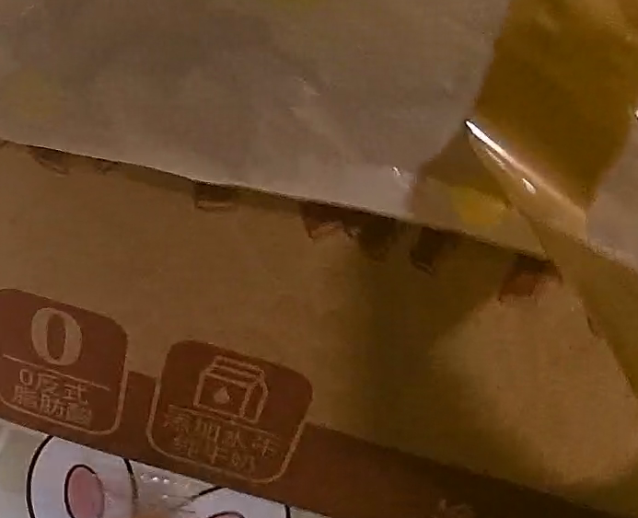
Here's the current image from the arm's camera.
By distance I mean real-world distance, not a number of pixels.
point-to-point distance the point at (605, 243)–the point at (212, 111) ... 3.2 inches
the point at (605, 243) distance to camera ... 5.2 inches
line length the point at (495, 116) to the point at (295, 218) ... 1.8 inches
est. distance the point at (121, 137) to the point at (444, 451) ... 4.4 inches
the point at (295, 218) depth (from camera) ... 5.6 inches
